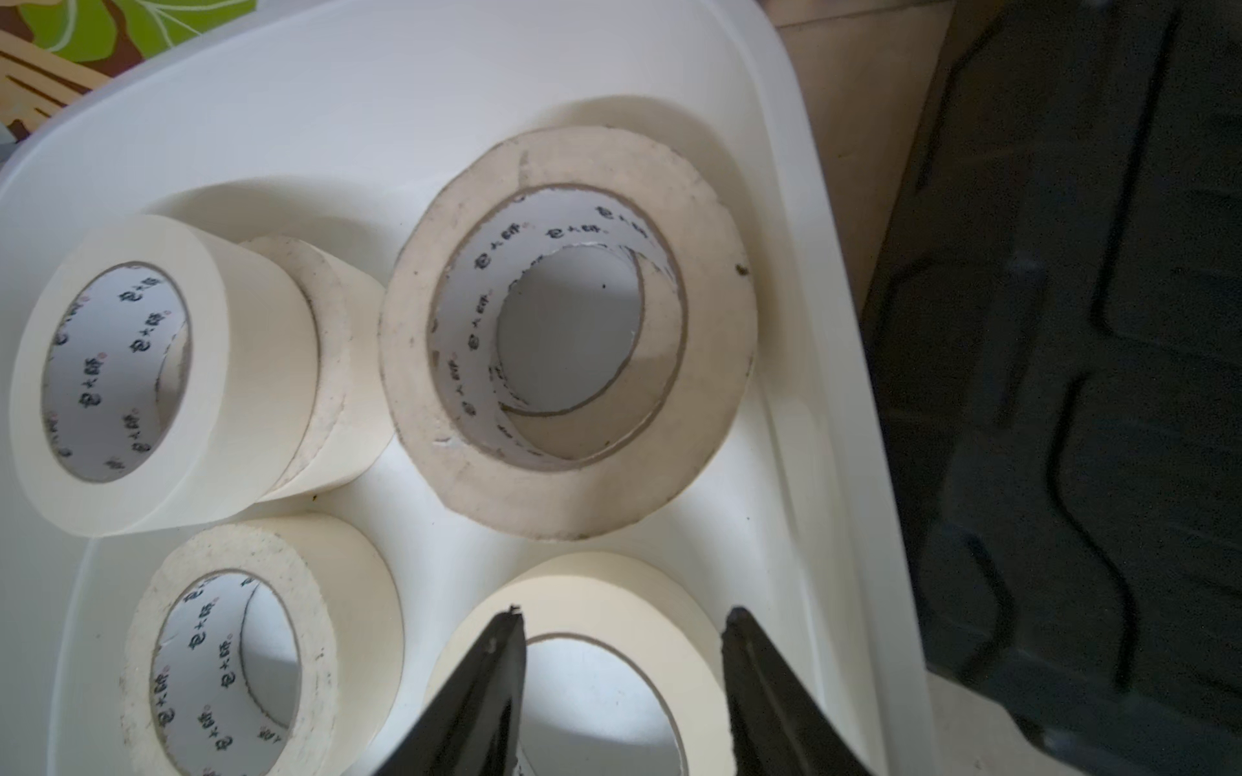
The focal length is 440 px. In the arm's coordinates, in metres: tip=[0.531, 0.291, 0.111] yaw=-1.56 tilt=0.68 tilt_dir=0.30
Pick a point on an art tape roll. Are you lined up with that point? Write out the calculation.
Art tape roll: pixel (196, 725)
Where the gripper would land, going straight down: (669, 560)
Gap right in the image ≈ -0.212 m
Gap up in the image ≈ -0.073 m
Image right, in the arm's axes = (cos(yaw), sin(yaw)) = (cos(-1.56), sin(-1.56)) = (0.011, -1.000)
Image up, in the arm's axes = (-sin(yaw), cos(yaw)) = (1.000, 0.011)
Move = gap right × image right + gap up × image up = -0.212 × (0.011, -1.000) + (-0.073) × (1.000, 0.011) = (-0.075, 0.211) m
Target = tip + move = (0.531, 0.291) + (-0.075, 0.211) = (0.456, 0.502) m
Length of the move = √((-0.075)² + 0.211²) = 0.224 m
Lined up (within 0.02 m)? 0.224 ≥ 0.02, so no
